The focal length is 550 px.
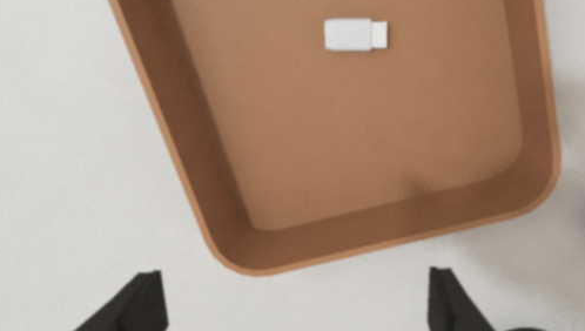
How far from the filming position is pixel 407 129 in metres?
0.408

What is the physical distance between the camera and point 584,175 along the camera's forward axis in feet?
1.341

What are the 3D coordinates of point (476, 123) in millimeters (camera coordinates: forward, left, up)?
(402, -138, 32)

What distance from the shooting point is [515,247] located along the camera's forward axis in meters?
0.432

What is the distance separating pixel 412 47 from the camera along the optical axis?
0.390 m

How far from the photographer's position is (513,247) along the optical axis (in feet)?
1.419

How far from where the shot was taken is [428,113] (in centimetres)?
40.3

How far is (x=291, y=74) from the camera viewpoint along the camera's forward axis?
404 mm

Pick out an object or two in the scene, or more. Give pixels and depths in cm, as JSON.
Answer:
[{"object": "bin", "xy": [338, 121], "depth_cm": 41.2}, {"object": "plug", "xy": [355, 34], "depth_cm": 38.1}]

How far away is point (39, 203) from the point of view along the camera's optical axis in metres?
0.458
